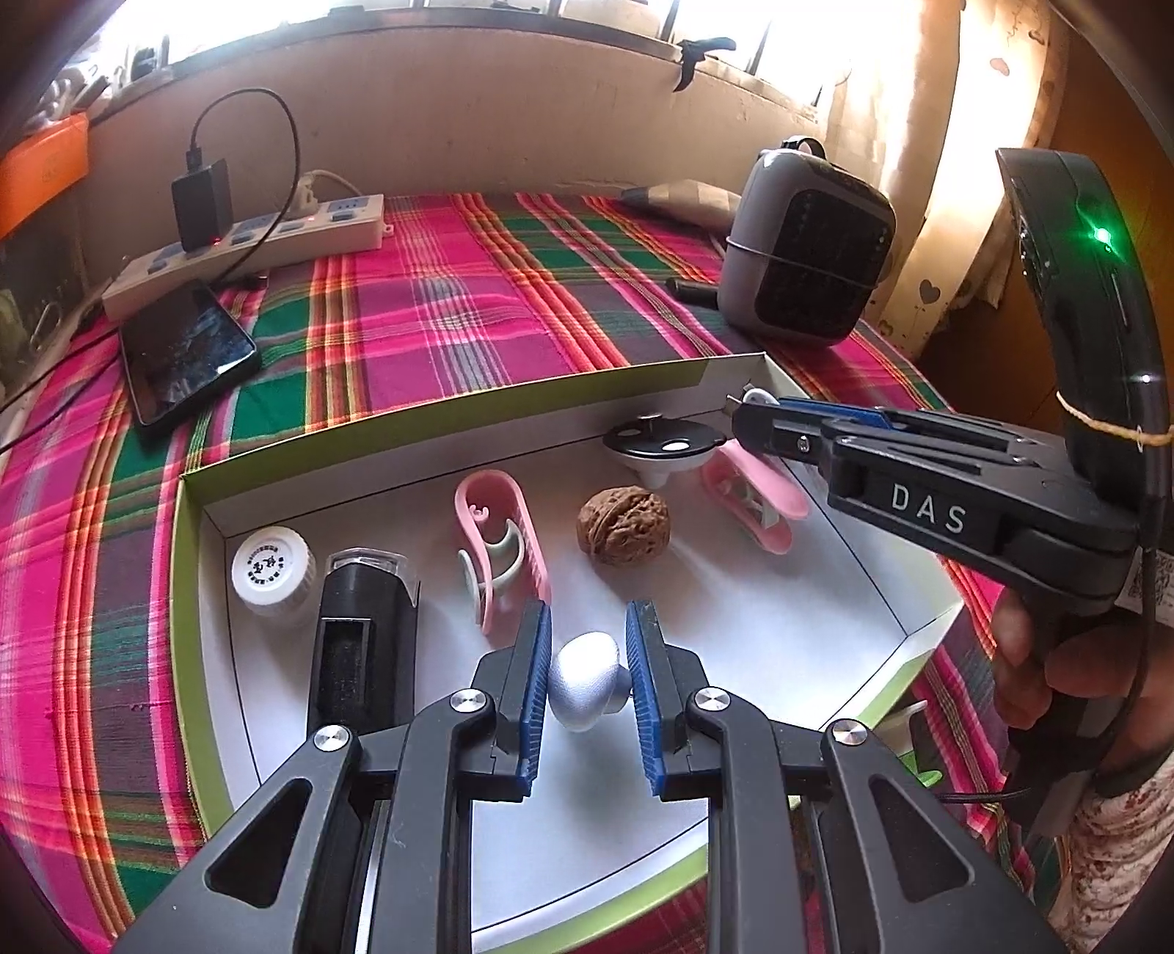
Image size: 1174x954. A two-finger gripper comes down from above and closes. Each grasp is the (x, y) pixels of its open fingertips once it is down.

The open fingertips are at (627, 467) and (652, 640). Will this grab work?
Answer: No

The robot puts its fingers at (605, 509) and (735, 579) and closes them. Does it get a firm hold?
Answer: No

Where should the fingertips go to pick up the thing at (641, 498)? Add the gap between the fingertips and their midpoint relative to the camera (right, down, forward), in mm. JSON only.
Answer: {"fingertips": [[547, 509], [687, 576]], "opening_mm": 52, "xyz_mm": [10, 15, 150]}

